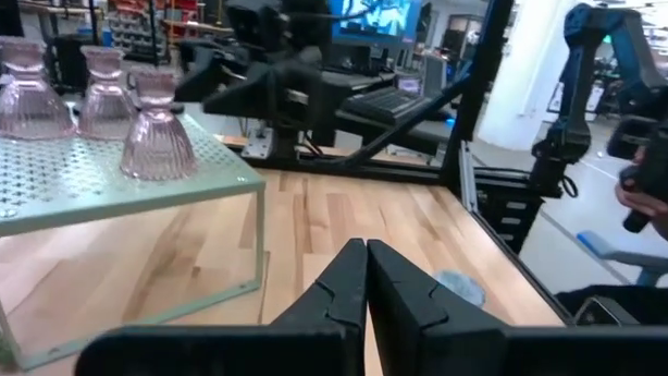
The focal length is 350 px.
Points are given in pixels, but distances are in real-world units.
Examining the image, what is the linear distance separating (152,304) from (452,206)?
0.53 m

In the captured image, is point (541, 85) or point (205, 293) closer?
point (205, 293)

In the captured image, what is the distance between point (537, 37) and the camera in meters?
3.19

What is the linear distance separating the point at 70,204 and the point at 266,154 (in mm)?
471

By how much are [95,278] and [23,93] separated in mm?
197

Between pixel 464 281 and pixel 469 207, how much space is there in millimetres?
289

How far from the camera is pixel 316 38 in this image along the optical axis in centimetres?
44.5

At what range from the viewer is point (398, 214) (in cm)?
61.4

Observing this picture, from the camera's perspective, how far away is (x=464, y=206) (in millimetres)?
683

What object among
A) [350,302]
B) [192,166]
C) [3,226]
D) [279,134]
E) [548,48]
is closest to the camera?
[350,302]

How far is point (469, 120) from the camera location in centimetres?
71.8

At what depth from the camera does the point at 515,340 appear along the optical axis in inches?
1.38

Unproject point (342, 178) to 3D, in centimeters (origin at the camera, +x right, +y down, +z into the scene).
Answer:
(1.7, -2.0, 71.4)

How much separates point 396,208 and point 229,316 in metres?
0.36

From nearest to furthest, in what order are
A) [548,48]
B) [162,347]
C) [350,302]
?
[162,347], [350,302], [548,48]

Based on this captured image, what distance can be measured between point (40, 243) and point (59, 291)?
0.316 feet

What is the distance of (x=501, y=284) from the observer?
1.548 feet

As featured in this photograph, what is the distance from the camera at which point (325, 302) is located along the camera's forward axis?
6.6 centimetres

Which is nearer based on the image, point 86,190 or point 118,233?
point 86,190

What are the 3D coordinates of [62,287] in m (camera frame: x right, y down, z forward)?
(-0.277, 0.101, 0.355)

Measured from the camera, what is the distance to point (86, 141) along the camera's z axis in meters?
0.35

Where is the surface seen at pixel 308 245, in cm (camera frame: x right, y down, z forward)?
(-3.5, 8.0, 48.8)

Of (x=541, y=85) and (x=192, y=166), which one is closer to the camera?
(x=192, y=166)
